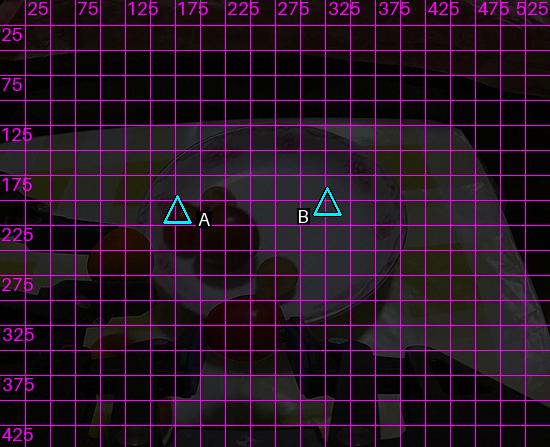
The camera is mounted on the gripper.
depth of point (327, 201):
0.284 meters
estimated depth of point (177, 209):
0.251 meters
